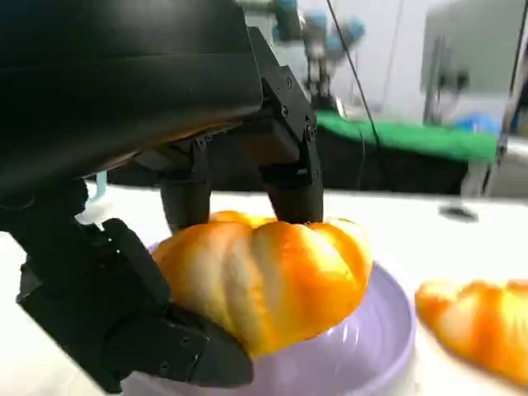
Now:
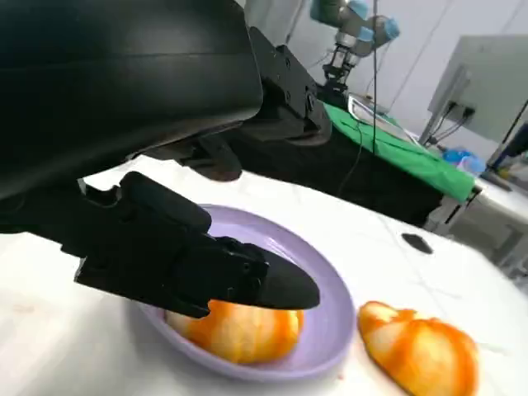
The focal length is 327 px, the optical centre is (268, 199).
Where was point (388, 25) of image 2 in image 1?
[351, 27]
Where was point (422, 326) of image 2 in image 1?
[501, 292]
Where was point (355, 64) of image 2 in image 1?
[333, 75]
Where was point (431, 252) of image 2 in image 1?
[475, 218]
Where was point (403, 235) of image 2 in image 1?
[439, 211]
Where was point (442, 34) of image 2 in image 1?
[407, 21]
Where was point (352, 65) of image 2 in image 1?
[330, 76]
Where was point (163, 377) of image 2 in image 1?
out of view
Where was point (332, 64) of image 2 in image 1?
[309, 78]
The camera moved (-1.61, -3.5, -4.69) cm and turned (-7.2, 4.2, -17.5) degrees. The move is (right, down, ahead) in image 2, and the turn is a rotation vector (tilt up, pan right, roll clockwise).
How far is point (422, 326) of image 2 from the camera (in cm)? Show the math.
Match in image 1: (501, 292)
Lens distortion: small
Without the rotation = (501, 292) rotated by (7.2, -4.2, 17.5) degrees = (430, 303)
Shift in y = 303 − 326 = -23 px
Pixels from centre = 303 − 199 = 104 px
Depth = (focal length × move down − pixels from centre × move ahead) ÷ shift = (327 × (-3.5) − 104 × (-4.69)) ÷ (-23) = (-1144.5 − (-487.76)) ÷ (-23) = -656.74 ÷ (-23) = 28.6 cm
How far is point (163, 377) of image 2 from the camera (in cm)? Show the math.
Match in image 1: out of view, so can't triangulate
Estimated depth ≈ 19.7 cm
